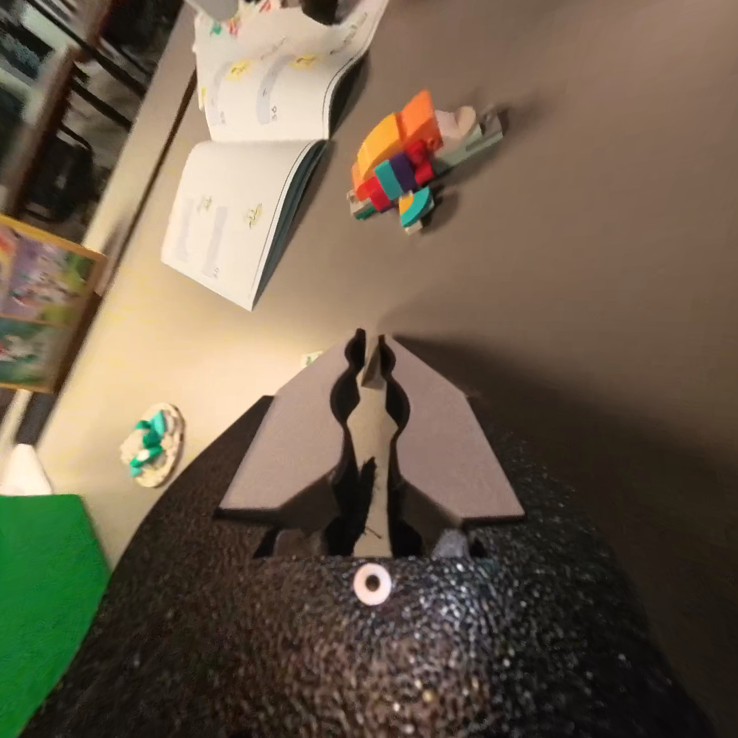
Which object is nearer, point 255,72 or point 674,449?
point 674,449

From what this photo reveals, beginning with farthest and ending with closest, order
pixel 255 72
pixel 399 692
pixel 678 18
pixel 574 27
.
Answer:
1. pixel 255 72
2. pixel 574 27
3. pixel 678 18
4. pixel 399 692

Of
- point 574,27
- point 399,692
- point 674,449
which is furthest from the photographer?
point 574,27

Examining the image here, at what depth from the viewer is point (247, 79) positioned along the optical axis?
0.253m

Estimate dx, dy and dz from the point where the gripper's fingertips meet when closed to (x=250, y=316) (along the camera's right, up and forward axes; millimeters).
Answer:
(-84, 22, 66)

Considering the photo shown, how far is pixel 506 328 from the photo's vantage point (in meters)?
0.127

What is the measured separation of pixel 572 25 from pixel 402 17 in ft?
0.377

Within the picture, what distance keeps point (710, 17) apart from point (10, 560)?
0.457 meters

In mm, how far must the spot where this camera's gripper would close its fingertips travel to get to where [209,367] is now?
144

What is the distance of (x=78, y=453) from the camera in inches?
12.76

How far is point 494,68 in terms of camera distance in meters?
0.154

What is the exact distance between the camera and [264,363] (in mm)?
201

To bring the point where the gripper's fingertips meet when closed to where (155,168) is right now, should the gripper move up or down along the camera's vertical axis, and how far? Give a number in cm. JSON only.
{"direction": "up", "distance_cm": 22.9}

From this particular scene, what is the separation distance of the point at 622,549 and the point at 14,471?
63.0 cm

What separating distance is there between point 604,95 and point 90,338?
0.504 m

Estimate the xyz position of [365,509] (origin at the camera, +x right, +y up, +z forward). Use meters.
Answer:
(-0.002, -0.065, 0.144)

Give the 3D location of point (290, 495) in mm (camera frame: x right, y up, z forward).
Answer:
(-17, -27, 67)

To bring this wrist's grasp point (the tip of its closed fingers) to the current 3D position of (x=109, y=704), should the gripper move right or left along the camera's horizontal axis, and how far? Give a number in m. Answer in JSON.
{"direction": "left", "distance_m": 0.032}

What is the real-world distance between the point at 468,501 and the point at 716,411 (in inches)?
3.42

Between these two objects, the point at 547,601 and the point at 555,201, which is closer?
the point at 547,601

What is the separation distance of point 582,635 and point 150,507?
282 mm

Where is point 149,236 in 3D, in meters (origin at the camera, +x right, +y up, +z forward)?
(-0.243, 0.146, 0.343)

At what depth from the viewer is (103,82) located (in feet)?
13.411

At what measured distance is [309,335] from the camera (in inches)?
7.27

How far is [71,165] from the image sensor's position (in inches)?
78.77

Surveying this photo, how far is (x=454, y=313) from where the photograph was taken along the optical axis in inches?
5.52

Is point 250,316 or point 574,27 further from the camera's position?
point 250,316
